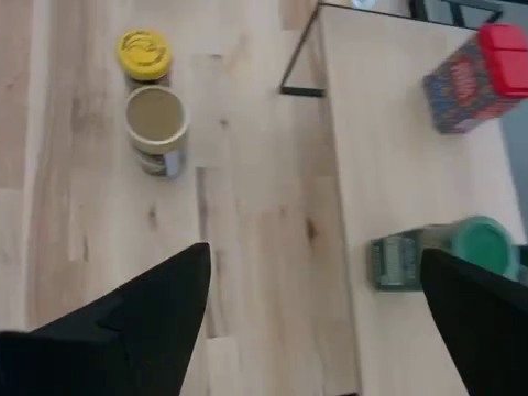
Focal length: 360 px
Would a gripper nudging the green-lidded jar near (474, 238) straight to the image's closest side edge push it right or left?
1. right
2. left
1.
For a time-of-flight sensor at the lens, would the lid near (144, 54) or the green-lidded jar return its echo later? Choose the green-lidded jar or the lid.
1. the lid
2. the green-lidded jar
1.
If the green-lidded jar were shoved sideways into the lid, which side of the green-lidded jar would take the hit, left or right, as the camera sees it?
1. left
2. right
1.
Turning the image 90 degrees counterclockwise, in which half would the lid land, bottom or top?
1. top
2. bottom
2.
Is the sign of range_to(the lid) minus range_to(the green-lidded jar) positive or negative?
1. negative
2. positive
2.
